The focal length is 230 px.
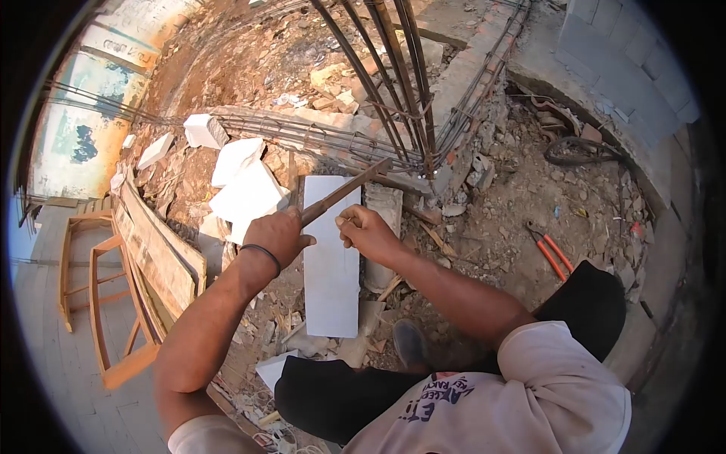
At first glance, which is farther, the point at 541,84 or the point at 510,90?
the point at 510,90

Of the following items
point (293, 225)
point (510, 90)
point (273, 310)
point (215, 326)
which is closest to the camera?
point (215, 326)

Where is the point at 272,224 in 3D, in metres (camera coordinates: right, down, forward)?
(-0.140, -0.013, 0.328)

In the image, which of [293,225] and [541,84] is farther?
[541,84]

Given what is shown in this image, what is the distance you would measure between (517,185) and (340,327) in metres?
0.792

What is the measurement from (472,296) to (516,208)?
1.543 ft

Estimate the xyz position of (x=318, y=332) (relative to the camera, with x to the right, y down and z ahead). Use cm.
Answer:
(-18.6, 38.5, 83.2)

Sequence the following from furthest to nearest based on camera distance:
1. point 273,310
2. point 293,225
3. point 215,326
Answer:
point 273,310 > point 293,225 > point 215,326

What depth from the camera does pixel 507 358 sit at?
22.9 centimetres

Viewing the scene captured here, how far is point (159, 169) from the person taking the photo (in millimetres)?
1271

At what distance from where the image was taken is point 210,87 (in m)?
1.086

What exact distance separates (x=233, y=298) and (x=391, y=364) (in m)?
0.646

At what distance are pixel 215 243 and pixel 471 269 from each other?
3.494 feet

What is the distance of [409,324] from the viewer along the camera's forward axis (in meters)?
0.675

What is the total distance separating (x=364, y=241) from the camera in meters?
0.384

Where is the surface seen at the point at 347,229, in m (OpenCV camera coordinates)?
(-0.032, -0.007, 0.398)

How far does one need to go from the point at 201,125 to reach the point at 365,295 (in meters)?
1.080

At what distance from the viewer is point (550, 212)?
0.545 metres

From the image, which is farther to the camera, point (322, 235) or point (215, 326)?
point (322, 235)

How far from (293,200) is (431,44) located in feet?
2.812

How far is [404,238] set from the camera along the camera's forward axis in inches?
35.25

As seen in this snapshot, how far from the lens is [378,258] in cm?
38.0

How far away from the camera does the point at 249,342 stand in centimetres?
100.1
